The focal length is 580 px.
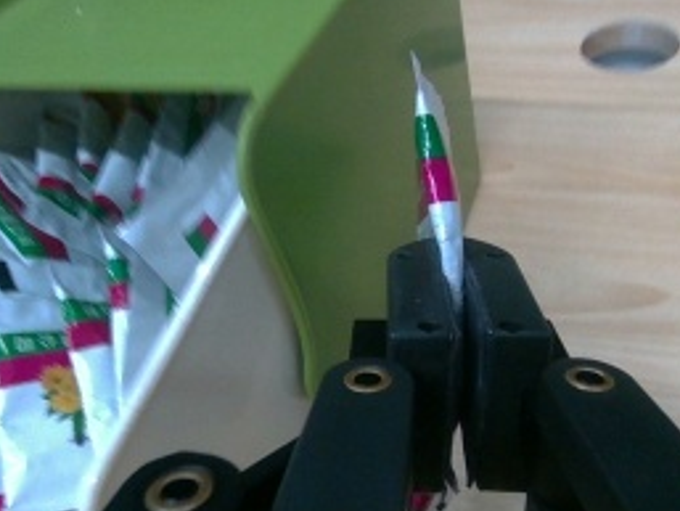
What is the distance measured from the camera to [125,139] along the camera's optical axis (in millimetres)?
173

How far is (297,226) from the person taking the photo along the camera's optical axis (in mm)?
119

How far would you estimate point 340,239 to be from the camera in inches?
5.40

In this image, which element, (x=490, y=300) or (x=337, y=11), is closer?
(x=490, y=300)

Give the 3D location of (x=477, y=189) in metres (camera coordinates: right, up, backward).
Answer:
(0.063, 0.030, -0.258)

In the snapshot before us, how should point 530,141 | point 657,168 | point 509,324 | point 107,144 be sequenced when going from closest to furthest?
point 509,324 < point 107,144 < point 657,168 < point 530,141

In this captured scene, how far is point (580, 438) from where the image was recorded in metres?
0.06

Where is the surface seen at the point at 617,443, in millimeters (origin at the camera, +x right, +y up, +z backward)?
(29, -20, -58)

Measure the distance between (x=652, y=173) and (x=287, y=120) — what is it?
191 millimetres

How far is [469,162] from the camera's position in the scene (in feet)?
0.79

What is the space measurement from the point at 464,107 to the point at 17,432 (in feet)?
0.59

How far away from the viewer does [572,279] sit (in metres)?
0.21

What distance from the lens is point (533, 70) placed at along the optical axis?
1.004 feet

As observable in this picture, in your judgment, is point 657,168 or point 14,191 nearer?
point 14,191

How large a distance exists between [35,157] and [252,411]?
0.457ft

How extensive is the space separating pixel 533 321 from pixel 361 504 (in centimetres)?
3.7

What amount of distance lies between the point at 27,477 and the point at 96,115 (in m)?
0.11

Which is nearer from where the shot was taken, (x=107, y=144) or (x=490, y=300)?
(x=490, y=300)

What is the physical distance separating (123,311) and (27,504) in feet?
0.17

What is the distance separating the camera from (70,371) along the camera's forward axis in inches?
6.03

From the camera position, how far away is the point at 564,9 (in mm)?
339

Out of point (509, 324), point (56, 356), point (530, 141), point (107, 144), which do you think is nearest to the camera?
point (509, 324)

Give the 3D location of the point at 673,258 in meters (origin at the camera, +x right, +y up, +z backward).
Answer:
(0.125, -0.001, -0.205)
